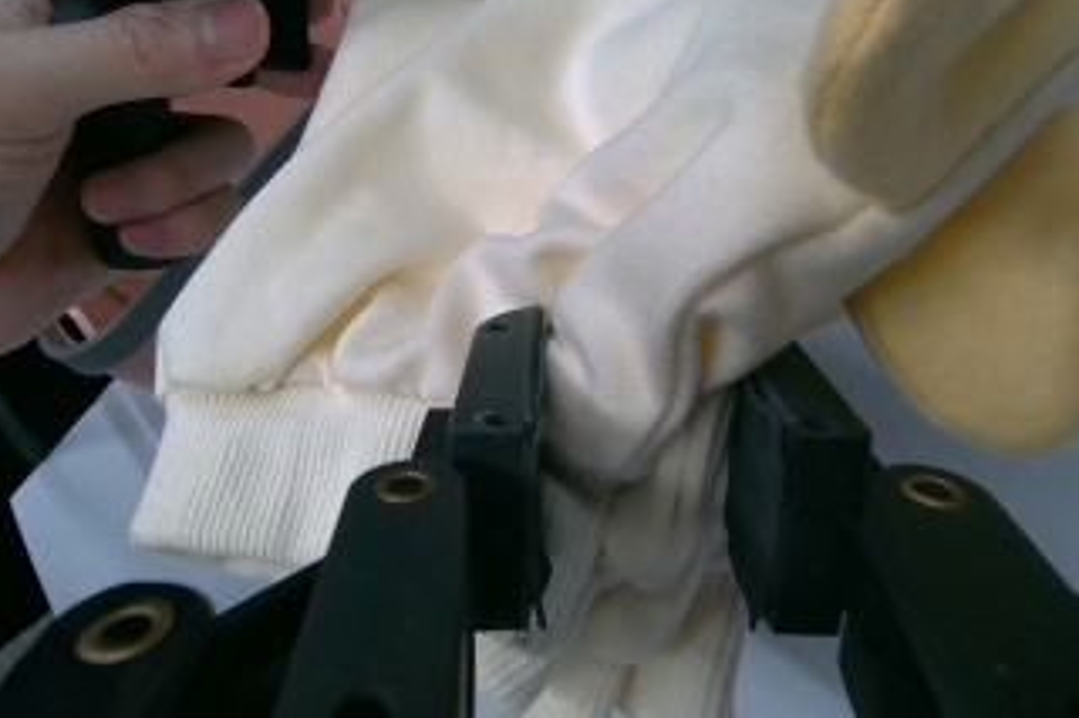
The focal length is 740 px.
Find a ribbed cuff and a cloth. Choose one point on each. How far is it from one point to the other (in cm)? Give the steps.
Ribbed cuff: pixel (261, 456), depth ~ 12.0 cm
Cloth: pixel (541, 123), depth ~ 11.5 cm
Gap in the image plane ~ 7.1 cm
Depth gap = 12.0 - 11.5 = 0.5 cm
Distance = sqrt(gap in the image plane**2 + depth gap**2) = sqrt(7.1**2 + 0.5**2) = 7.1 cm
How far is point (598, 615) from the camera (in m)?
0.090
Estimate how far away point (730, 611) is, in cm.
9.5
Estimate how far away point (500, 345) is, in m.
0.087
